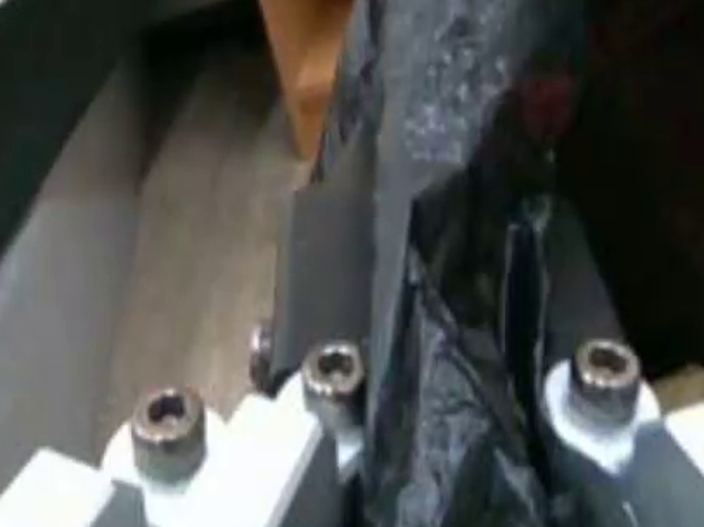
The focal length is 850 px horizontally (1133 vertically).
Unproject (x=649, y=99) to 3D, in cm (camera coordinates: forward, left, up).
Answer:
(20.0, -7.1, 3.0)

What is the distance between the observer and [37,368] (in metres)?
0.60

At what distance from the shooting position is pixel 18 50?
599mm

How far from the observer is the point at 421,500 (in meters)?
0.09

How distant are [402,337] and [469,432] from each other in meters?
0.01

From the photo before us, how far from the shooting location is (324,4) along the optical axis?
1.05 metres

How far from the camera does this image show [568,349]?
0.10 m

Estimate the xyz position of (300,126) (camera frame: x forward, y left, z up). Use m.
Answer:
(0.943, 0.058, 0.116)

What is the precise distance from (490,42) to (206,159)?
37.19 inches

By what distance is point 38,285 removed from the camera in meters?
0.63

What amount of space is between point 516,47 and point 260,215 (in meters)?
0.81

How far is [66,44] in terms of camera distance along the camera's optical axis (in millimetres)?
670

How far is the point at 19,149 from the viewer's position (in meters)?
0.61

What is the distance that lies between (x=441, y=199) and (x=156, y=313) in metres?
0.77

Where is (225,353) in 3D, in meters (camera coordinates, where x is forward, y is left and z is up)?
(0.769, 0.114, -0.060)

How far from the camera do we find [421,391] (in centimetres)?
8.9
